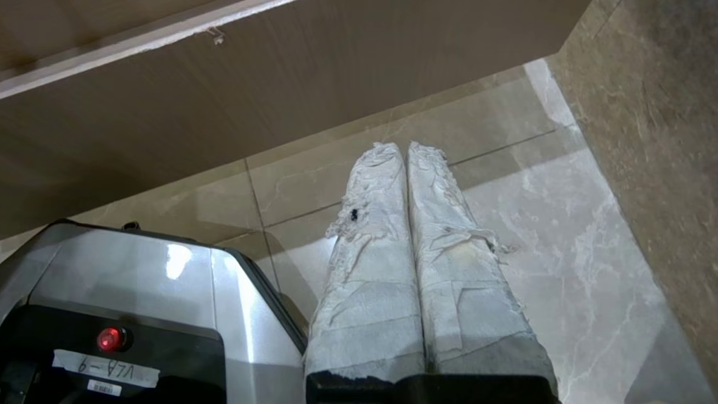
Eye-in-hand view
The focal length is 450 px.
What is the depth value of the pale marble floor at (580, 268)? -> approximately 0.713 m
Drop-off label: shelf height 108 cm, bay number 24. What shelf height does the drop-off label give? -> 108 cm
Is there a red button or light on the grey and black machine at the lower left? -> Yes, there is a round red button or light on it.
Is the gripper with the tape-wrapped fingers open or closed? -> Closed, or very nearly closed
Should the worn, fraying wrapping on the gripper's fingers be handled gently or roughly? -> Gently
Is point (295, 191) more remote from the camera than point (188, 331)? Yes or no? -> yes
